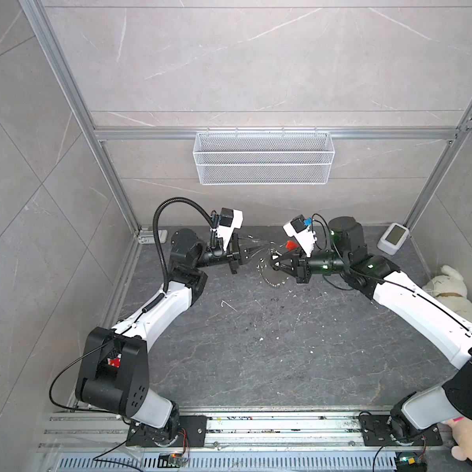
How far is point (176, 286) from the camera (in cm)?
60.9
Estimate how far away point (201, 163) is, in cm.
89.9
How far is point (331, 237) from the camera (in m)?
0.611
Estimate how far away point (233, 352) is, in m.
0.889
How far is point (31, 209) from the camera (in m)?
0.707
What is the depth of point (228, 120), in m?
0.924
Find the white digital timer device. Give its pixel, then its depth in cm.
(390, 242), 112.4 cm
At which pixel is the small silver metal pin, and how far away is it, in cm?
(223, 301), 100.2 cm
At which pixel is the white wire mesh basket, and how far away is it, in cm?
(218, 161), 96.3 cm
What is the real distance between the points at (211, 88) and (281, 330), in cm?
77.3
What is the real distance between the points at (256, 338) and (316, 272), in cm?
37.1
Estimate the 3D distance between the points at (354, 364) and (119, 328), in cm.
68.7
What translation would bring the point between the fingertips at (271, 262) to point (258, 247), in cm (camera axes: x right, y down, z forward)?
-3.3, -3.7, -2.5
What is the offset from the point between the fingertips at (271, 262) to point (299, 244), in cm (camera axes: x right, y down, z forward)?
6.0, -4.4, -7.2
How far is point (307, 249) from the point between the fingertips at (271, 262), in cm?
11.1
